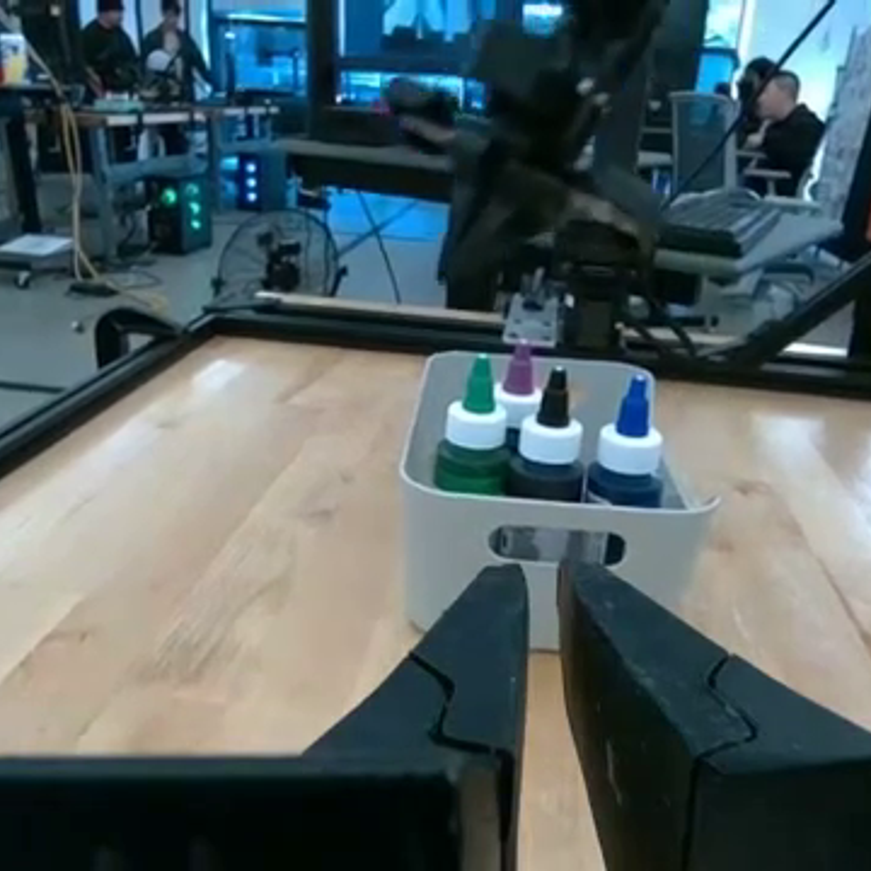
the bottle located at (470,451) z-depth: 0.35 meters
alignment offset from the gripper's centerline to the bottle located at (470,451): 0.01 meters left, 0.07 meters down
